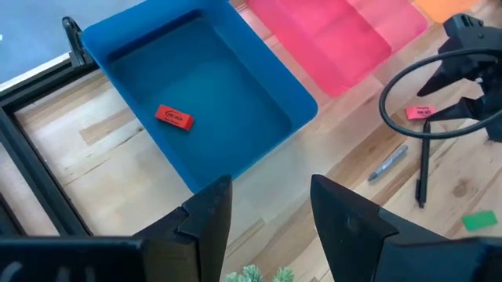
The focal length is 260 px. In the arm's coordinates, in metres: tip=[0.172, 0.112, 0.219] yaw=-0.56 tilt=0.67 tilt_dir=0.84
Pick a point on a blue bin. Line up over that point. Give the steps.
Blue bin: at (196, 86)
Going straight down, the gripper lands at: (236, 212)
Offset right in the image ≈ -0.064 m
Offset up in the image ≈ 0.179 m
Image right, in the arm's axes = (cos(yaw), sin(yaw)) = (cos(-0.56), sin(-0.56)) = (0.847, -0.531)
Image up, in the arm's axes = (-sin(yaw), cos(yaw)) = (0.531, 0.847)
Move = offset right × image right + offset up × image up = -0.064 × (0.847, -0.531) + 0.179 × (0.531, 0.847) = (0.041, 0.186) m
Target = tip + move = (0.172, 0.112) + (0.041, 0.186) = (0.213, 0.298) m
Distance to move = √(0.041² + 0.186²) = 0.190 m
Lined up to begin with (within 0.02 m)? 0.190 ≥ 0.02, so no
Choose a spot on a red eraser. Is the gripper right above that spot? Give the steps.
Red eraser: at (174, 117)
Going straight down, the gripper lands at: (236, 212)
Offset right in the image ≈ -0.089 m
Offset up in the image ≈ 0.123 m
Image right, in the arm's axes = (cos(yaw), sin(yaw)) = (cos(-0.56), sin(-0.56)) = (0.847, -0.531)
Image up, in the arm's axes = (-sin(yaw), cos(yaw)) = (0.531, 0.847)
Move = offset right × image right + offset up × image up = -0.089 × (0.847, -0.531) + 0.123 × (0.531, 0.847) = (-0.010, 0.151) m
Target = tip + move = (0.172, 0.112) + (-0.010, 0.151) = (0.162, 0.263) m
Distance to move = √((-0.010)² + 0.151²) = 0.151 m
Lined up (within 0.02 m)? 0.151 ≥ 0.02, so no
